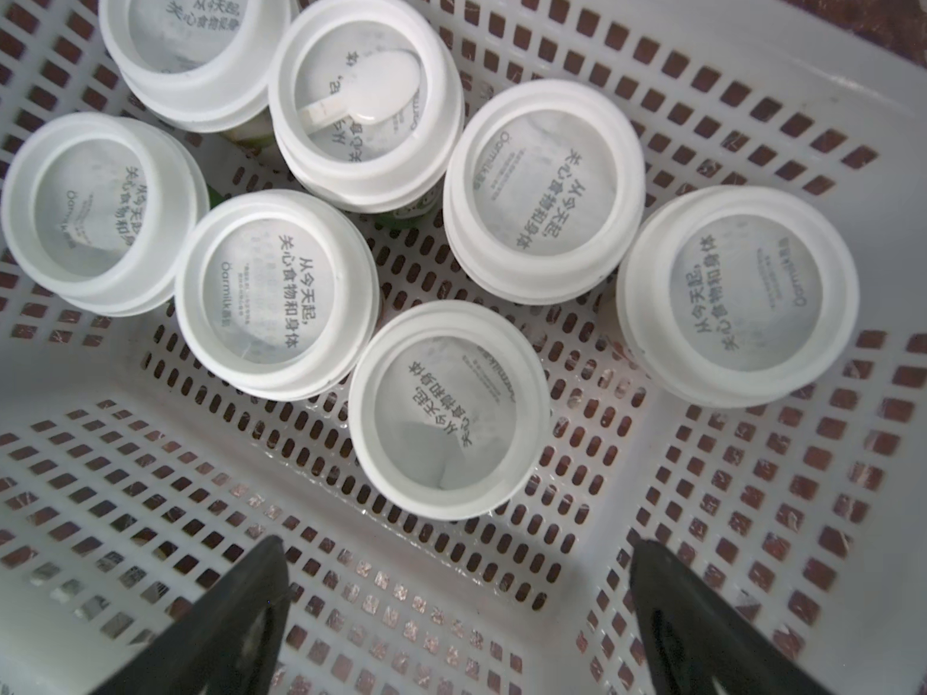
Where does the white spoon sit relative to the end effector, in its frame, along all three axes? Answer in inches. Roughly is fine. left 1 inch; up 4 inches; forward 4 inches
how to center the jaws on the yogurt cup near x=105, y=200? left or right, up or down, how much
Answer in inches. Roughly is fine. left 5 inches; up 2 inches
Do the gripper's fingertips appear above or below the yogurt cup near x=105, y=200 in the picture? below
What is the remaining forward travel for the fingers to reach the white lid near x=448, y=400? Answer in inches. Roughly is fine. 2 inches
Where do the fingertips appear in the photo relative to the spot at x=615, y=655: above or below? above
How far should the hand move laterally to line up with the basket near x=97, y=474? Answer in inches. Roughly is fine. left 6 inches
